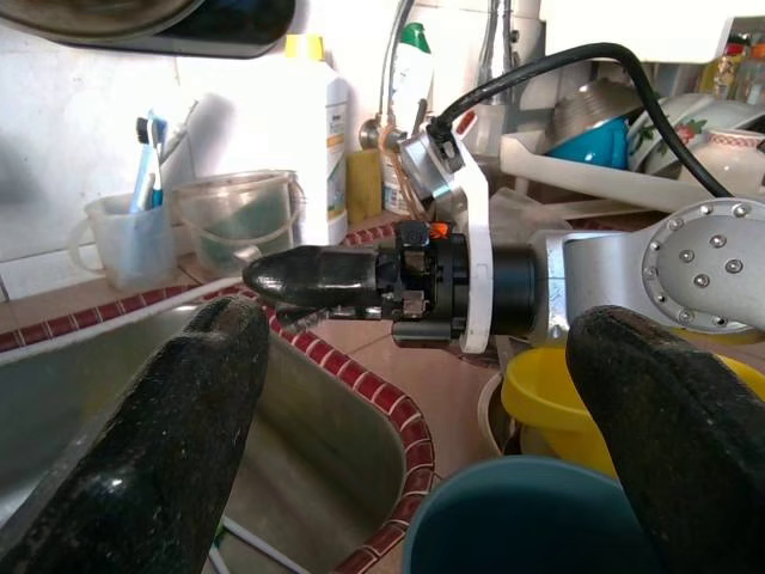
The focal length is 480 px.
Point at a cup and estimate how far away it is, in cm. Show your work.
Position in the image: (134, 242)
Edges: (70, 251), (173, 237)
Apparent size = sqrt((173 - 70)**2 + (251 - 237)**2) = 104 px
True size ~ 9.9 cm
Depth = focal length * true size / apparent size = 480 * 9.9 / 104 = 45.7 cm
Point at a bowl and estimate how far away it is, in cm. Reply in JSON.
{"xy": [601, 101], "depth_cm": 72.7}
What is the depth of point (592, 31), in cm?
62.0
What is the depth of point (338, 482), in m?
0.393
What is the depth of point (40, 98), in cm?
40.0
